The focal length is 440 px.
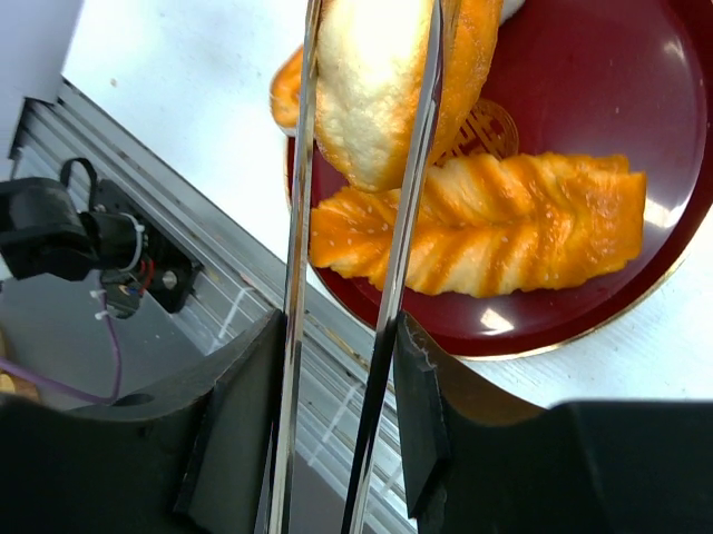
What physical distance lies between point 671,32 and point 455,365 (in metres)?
0.29

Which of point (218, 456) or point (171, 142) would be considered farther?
point (171, 142)

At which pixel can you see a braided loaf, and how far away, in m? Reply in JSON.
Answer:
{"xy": [490, 228], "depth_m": 0.285}

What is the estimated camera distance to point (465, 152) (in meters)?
0.32

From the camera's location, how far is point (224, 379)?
0.289ft

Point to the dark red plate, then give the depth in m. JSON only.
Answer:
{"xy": [591, 100], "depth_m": 0.282}

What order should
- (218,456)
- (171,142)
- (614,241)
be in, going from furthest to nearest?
(171,142)
(614,241)
(218,456)

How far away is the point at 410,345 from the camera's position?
0.368 ft

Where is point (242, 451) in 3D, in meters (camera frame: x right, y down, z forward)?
(-0.025, 0.039, 0.095)

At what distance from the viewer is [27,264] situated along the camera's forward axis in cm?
38.3

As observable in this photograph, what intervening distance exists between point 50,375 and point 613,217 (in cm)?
70.1

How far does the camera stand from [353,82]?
0.19 metres

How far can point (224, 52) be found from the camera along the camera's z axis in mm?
436

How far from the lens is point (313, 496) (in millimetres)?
401

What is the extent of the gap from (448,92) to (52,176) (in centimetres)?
61.3

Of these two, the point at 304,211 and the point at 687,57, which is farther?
the point at 687,57

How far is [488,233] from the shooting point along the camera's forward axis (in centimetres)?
28.4

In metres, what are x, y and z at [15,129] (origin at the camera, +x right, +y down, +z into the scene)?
(-0.497, -0.210, 0.626)

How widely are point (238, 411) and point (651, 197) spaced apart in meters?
0.28
